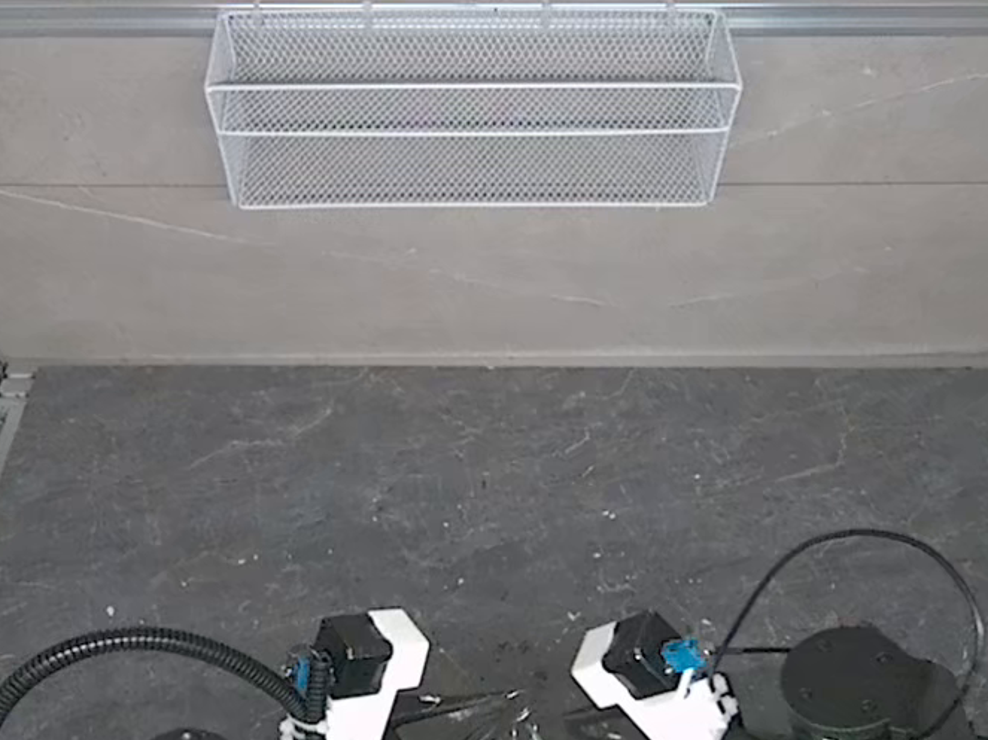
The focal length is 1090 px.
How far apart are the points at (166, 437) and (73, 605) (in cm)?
21.7
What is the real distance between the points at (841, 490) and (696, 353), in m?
0.241
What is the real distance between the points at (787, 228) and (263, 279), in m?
0.557
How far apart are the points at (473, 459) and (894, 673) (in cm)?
71.0
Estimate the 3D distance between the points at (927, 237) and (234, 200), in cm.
71.3
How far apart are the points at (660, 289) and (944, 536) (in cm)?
38.7
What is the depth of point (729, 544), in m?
1.079
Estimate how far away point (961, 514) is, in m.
1.109
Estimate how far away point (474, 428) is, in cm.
117.6
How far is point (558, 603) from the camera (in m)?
1.034
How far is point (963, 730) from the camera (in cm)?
48.0
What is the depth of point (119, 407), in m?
1.195
